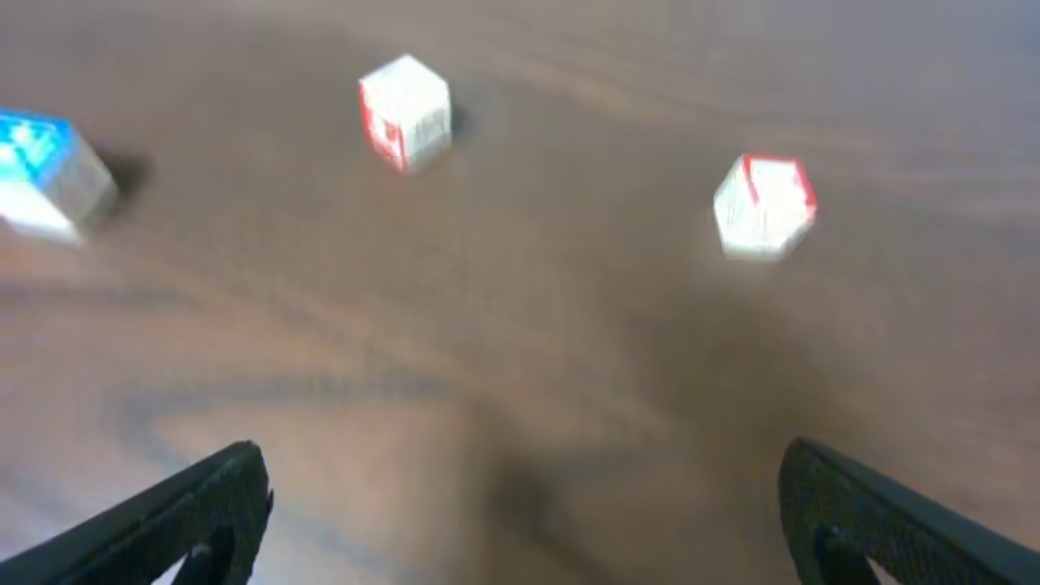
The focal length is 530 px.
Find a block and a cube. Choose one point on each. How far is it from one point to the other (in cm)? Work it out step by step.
Block: at (56, 179), depth ≈ 20.1 cm
Cube: at (407, 99), depth ≈ 23.5 cm
Gap in the image plane ≈ 13.5 cm
Depth gap = 23.5 - 20.1 = 3.4 cm
Distance = √(gap in the image plane² + depth gap²) = √(13.5² + 3.4²) = 13.9 cm
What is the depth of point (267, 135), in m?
0.254
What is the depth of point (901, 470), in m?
0.207
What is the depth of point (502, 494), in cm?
18.7
